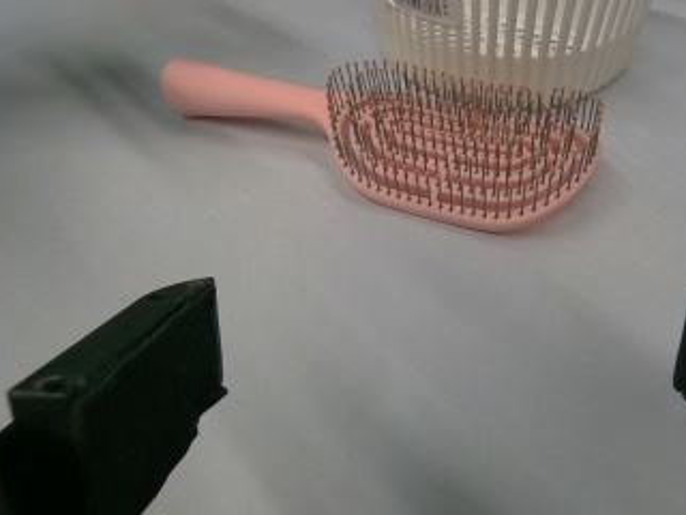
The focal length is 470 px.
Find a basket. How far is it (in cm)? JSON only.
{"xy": [543, 46], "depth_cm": 20.8}
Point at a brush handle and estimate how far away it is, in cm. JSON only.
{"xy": [206, 91], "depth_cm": 24.1}
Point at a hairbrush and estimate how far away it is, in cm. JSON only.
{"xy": [468, 153], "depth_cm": 20.0}
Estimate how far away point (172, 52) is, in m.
0.322
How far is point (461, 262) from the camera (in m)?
0.185
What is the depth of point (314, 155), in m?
0.235
